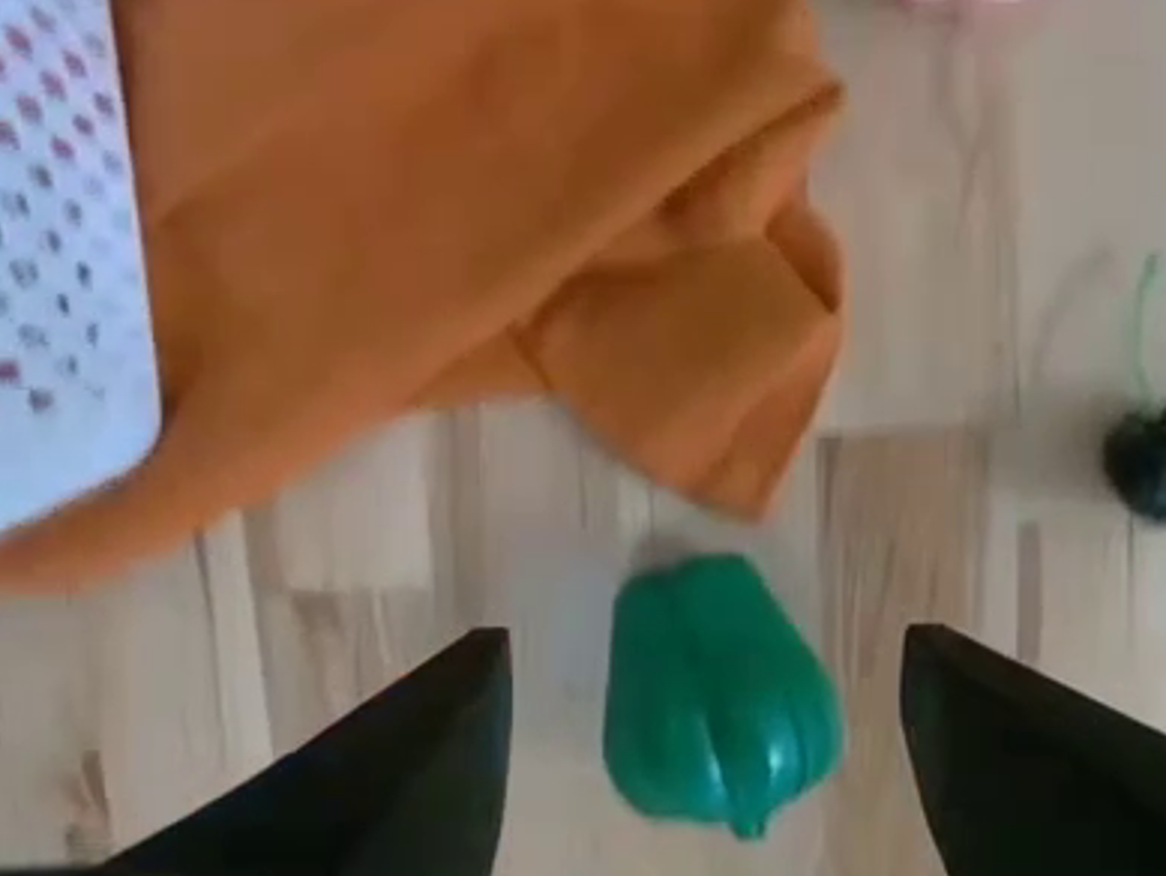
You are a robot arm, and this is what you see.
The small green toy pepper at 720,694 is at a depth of 185 mm.
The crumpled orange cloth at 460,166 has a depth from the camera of 197 mm.
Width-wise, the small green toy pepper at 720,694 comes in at 46 mm.
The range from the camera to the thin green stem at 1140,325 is 207 mm.
